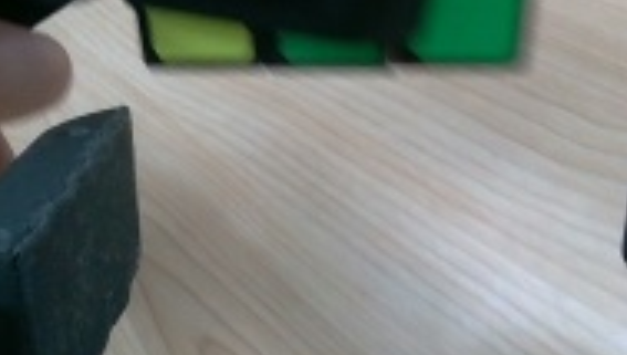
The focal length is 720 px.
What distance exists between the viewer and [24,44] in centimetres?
13.8

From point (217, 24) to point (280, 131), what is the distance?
0.173m

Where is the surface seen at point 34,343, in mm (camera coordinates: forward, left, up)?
(84, 32, -19)

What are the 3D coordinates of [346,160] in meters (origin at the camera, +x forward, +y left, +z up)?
(0.242, -0.011, 0.006)

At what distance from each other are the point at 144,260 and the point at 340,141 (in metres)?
0.076

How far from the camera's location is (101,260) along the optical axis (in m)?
0.107

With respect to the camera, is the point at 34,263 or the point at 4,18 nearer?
the point at 34,263

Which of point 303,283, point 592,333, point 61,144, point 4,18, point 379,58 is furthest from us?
point 303,283

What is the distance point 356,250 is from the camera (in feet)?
0.704

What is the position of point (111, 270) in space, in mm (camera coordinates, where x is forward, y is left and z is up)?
(112, 31, -14)

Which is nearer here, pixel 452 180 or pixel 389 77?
pixel 452 180

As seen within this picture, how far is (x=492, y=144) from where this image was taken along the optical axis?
0.225 metres

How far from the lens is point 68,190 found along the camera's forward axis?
9.4 centimetres

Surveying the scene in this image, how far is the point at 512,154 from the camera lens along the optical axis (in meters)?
0.219

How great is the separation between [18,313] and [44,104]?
0.245ft

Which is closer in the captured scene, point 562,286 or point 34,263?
point 34,263

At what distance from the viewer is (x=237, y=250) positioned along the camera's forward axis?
0.231 metres

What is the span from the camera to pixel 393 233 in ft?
0.701

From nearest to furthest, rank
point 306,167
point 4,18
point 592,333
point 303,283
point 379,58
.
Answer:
1. point 379,58
2. point 4,18
3. point 592,333
4. point 303,283
5. point 306,167

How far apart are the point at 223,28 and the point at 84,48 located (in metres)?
0.294

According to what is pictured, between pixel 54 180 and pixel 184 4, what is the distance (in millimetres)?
33

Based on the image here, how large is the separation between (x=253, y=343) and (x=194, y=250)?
0.147 ft

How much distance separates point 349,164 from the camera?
240 mm
